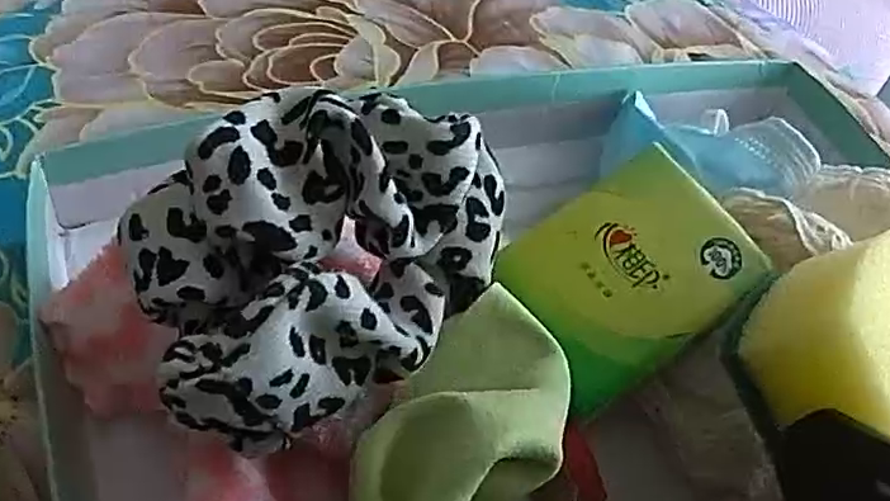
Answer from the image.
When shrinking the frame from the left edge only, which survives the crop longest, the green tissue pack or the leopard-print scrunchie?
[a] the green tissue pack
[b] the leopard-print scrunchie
[a] the green tissue pack
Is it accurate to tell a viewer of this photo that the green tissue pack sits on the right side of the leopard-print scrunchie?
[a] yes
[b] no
[a] yes
